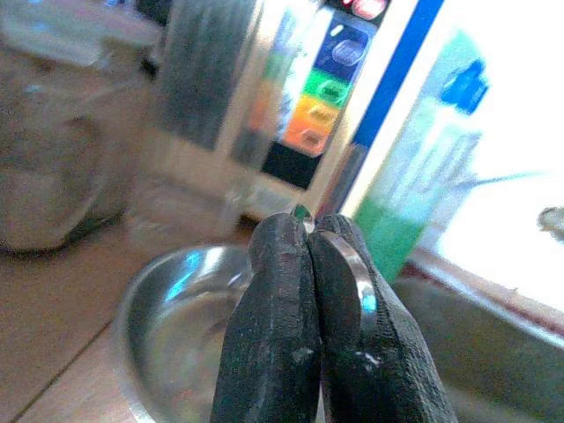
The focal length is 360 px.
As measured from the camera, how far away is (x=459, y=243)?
1.598 feet

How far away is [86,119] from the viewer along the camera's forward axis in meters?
0.184

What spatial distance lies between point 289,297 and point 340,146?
0.757ft

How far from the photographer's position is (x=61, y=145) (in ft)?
0.591

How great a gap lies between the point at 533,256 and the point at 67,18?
1.850 ft

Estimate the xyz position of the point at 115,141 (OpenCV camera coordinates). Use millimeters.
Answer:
(-101, -41, 211)

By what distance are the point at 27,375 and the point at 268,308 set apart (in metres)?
0.155

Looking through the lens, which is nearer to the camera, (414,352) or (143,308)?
(414,352)

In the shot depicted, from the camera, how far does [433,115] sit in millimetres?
264

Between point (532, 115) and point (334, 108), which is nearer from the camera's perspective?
point (334, 108)

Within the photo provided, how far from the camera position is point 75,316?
0.620 ft

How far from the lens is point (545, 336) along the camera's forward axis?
1.378ft

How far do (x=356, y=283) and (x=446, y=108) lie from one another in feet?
0.807

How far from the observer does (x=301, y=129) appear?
0.919 feet

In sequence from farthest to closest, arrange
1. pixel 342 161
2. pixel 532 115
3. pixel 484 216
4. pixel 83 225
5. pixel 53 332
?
pixel 484 216
pixel 532 115
pixel 342 161
pixel 83 225
pixel 53 332

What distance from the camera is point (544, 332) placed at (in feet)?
1.382

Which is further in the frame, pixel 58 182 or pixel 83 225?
pixel 83 225

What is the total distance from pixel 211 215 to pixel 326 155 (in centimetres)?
10.2

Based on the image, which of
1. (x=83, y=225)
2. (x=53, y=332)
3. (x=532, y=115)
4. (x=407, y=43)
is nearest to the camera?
(x=53, y=332)

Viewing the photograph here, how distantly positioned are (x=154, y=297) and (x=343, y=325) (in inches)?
6.23

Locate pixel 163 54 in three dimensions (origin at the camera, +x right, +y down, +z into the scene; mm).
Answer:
(-72, -94, 211)

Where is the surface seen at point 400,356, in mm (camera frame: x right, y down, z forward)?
(19, 24, 57)

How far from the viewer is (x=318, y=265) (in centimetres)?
7.8
